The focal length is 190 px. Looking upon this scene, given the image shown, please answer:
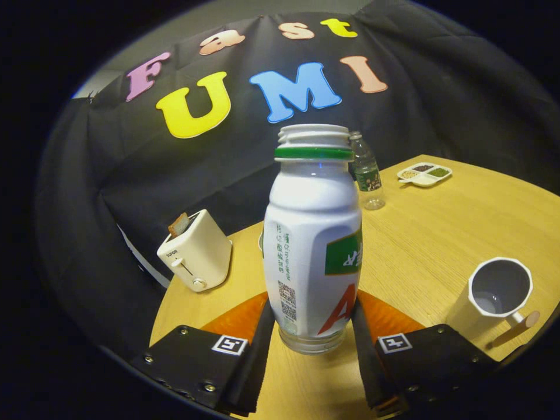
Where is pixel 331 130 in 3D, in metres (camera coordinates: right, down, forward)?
(0.023, -0.044, 0.082)

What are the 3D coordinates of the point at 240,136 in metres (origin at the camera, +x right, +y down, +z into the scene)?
(-0.157, -0.307, 0.644)

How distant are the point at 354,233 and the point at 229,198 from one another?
0.660 metres

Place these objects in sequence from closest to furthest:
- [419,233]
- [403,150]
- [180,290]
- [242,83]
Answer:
[419,233], [180,290], [242,83], [403,150]

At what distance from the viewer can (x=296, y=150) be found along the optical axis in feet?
0.269

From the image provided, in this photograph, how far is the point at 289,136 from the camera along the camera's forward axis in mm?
87

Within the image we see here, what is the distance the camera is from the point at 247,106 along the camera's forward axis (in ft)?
2.010

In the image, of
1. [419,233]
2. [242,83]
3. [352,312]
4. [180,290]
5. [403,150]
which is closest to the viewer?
[352,312]

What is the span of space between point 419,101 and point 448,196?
0.802 meters

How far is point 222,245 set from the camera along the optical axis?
19.75 inches

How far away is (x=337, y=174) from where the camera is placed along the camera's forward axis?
85mm

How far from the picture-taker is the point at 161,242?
2.279 feet

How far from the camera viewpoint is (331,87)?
2.056 feet

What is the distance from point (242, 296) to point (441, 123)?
1210 millimetres

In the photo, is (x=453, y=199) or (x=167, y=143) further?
(x=167, y=143)

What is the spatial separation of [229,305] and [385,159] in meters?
0.883

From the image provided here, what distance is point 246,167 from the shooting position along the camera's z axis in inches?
26.86

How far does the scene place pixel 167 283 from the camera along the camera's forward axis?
783mm

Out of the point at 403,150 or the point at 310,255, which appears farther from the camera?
the point at 403,150

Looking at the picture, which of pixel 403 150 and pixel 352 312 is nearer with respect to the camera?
pixel 352 312

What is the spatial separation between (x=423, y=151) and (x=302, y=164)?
1.091m

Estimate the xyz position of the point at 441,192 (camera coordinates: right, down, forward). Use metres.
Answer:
(0.422, -0.062, 0.373)

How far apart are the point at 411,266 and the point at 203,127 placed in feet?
2.526
